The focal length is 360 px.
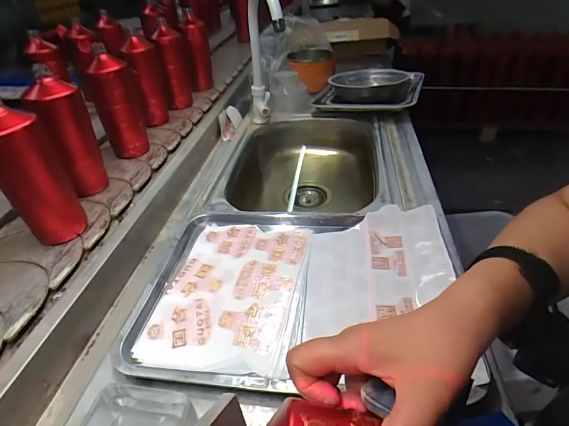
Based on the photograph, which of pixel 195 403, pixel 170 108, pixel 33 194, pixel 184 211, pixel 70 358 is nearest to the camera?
pixel 195 403

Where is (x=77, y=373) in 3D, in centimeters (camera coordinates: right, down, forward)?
(-25.2, 19.7, 43.2)

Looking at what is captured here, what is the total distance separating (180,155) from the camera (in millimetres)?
753

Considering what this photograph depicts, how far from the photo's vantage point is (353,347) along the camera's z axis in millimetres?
234

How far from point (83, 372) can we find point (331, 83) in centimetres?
90.5

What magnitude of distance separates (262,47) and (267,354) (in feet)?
3.436

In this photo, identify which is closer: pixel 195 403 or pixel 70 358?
pixel 195 403

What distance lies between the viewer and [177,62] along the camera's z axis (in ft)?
3.178

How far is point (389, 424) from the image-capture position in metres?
0.195

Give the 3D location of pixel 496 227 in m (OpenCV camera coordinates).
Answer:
(0.741, 0.051, 1.274)

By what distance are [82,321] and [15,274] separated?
144 millimetres

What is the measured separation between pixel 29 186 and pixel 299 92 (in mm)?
728

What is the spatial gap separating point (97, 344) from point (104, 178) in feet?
1.052

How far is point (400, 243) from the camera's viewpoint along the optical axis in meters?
0.520

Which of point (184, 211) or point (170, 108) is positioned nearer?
point (184, 211)

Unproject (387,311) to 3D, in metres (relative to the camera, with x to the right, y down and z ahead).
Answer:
(0.123, 0.118, 0.431)

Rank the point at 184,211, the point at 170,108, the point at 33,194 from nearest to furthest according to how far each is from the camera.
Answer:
1. the point at 33,194
2. the point at 184,211
3. the point at 170,108

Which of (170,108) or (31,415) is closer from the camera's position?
(31,415)

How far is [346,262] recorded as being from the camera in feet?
1.663

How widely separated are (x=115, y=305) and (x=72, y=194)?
0.189 m

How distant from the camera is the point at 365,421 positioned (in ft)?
0.714

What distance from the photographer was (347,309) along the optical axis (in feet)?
1.452

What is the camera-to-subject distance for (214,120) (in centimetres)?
91.0
